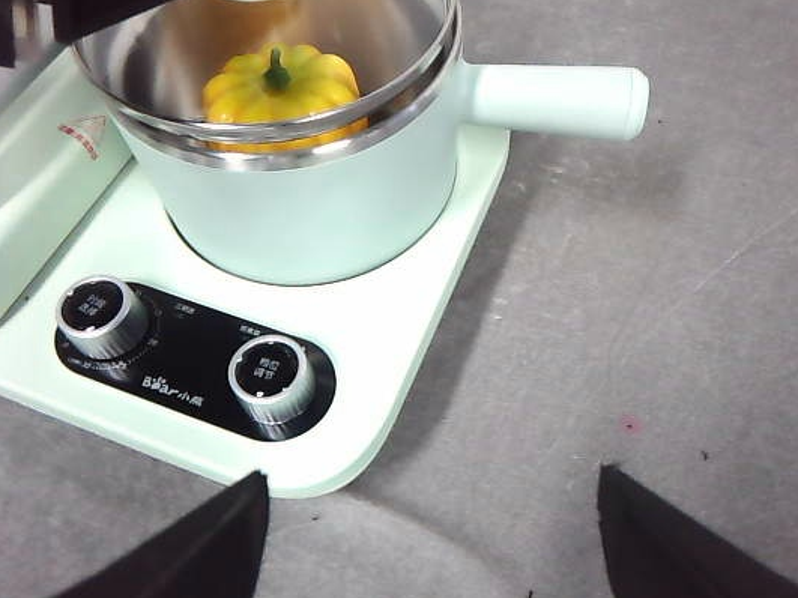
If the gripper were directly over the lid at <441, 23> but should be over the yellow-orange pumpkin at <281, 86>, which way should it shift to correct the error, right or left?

left

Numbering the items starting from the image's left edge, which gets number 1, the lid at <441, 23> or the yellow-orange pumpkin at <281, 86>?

the yellow-orange pumpkin

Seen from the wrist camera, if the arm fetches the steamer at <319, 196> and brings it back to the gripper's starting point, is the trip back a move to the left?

no

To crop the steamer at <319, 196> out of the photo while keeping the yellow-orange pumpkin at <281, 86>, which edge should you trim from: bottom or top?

bottom

